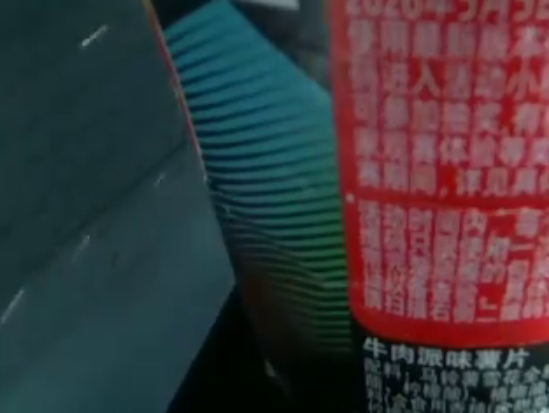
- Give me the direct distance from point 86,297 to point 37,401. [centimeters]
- The distance is about 7.0 cm.
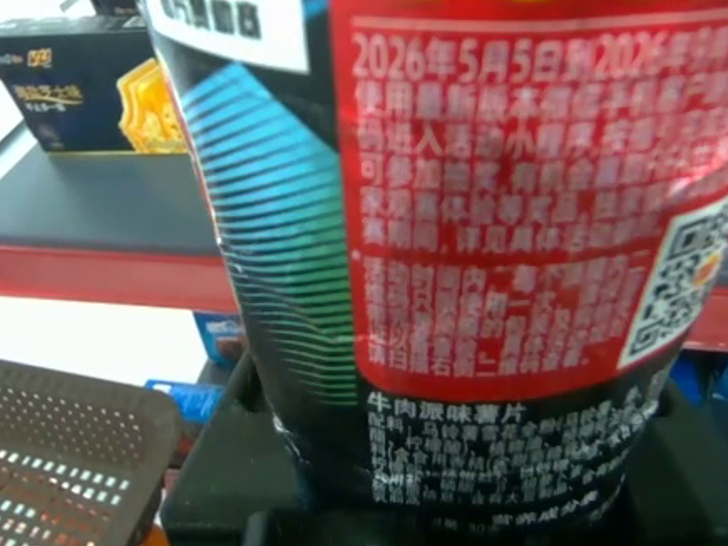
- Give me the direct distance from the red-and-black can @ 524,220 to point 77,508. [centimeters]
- The distance is about 38.9 cm.
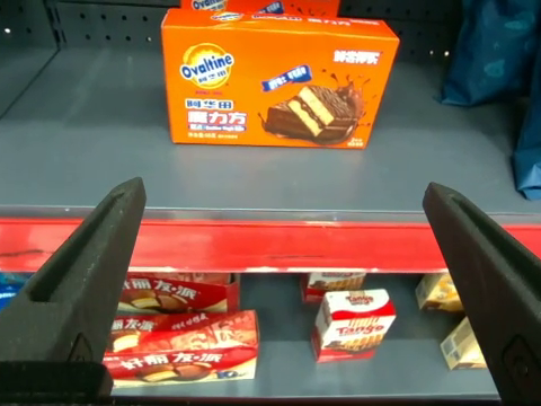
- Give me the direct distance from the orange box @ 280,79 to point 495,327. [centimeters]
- The distance is about 24.4 cm.
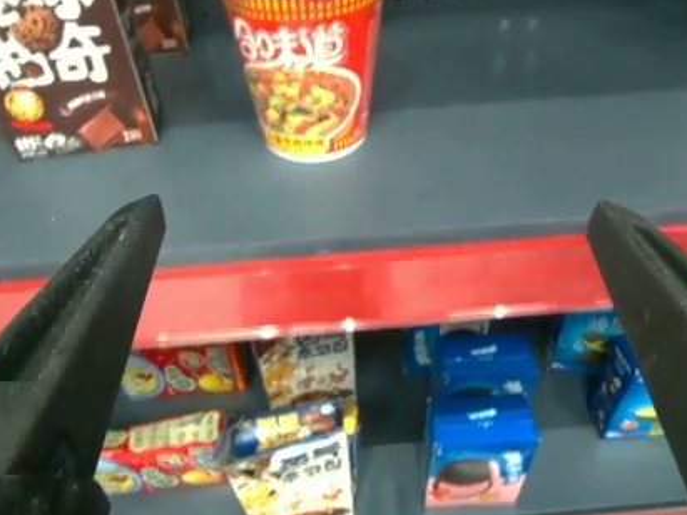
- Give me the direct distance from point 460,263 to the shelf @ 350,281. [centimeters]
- The distance is about 5.6 cm.
